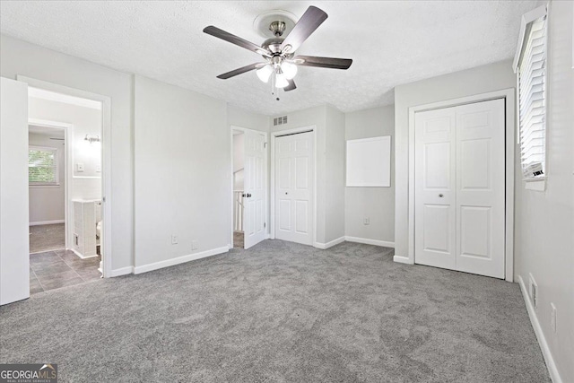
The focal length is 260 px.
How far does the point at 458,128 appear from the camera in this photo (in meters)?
3.23

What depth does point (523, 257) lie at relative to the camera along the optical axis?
2672 mm

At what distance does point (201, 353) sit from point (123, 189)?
2308mm

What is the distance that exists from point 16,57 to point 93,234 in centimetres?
245

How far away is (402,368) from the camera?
5.13ft

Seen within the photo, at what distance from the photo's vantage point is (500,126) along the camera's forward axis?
2979 millimetres

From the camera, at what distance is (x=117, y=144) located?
3105 mm

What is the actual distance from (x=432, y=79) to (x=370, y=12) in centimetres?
178

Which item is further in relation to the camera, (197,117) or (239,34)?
(197,117)

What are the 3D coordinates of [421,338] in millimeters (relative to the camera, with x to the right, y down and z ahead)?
(950, 1042, 1862)

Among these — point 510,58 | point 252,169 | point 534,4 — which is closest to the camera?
point 534,4

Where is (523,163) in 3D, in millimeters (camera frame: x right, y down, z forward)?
(2108, -248, 2344)

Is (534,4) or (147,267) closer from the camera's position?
(534,4)

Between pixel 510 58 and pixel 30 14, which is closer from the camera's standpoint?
pixel 30 14

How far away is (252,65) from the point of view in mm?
2293

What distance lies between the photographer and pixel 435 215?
11.2 feet

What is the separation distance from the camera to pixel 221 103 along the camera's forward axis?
418 centimetres

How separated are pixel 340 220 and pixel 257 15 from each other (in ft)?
12.2

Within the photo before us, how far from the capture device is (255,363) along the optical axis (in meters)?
1.61

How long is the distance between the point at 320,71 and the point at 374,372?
9.79ft

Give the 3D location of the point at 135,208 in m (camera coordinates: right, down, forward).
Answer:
(-1.86, 0.21, 3.24)

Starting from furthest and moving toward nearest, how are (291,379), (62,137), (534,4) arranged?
(62,137) > (534,4) > (291,379)

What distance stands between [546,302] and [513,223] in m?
1.56
